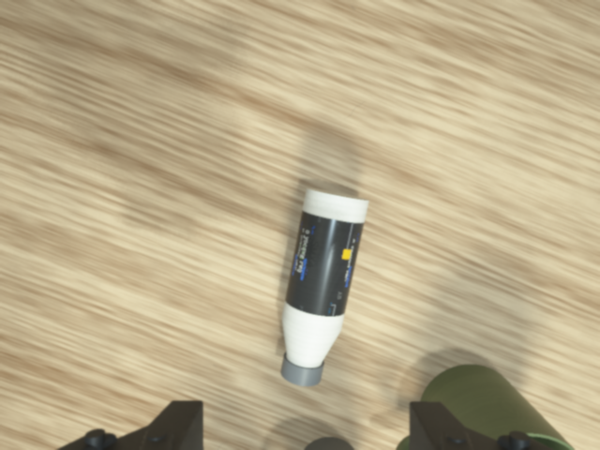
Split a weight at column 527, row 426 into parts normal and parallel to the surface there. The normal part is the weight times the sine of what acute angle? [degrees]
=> 1
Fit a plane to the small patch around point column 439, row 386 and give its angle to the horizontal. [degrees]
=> 89
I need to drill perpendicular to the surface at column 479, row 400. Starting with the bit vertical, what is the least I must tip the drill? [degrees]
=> 89
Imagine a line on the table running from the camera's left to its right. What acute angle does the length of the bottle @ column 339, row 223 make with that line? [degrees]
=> 79
